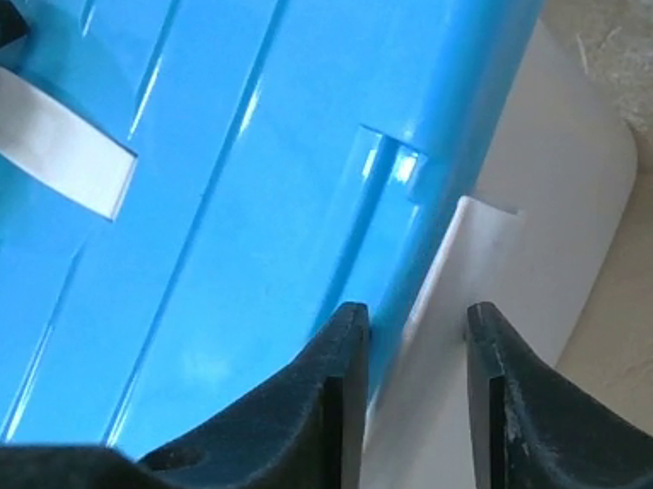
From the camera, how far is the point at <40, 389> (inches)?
roughly 8.9 inches

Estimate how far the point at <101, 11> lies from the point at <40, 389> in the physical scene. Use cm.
roughly 11.4 centimetres

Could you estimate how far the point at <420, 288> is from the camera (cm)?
roughly 15.0 centimetres

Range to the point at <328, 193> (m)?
roughly 0.169 metres

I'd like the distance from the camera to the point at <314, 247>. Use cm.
roughly 15.9 centimetres

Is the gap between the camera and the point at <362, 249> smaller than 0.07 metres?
no

